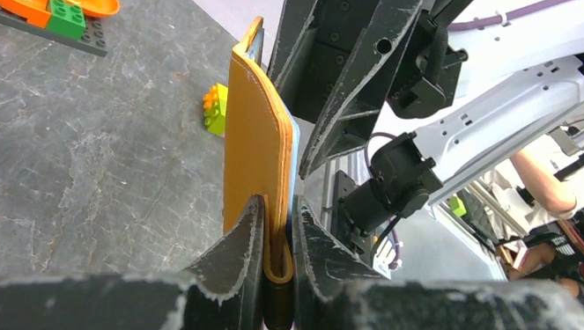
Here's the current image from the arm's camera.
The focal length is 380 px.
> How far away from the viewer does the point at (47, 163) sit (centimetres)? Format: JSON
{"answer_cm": 29.0}
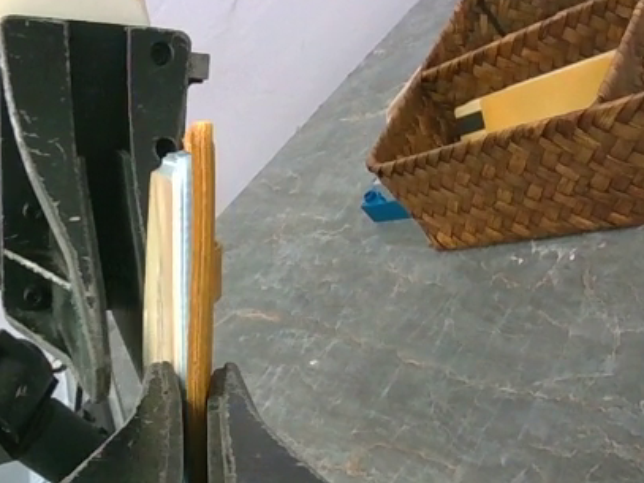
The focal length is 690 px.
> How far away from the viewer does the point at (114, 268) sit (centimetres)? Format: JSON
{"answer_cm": 21.2}
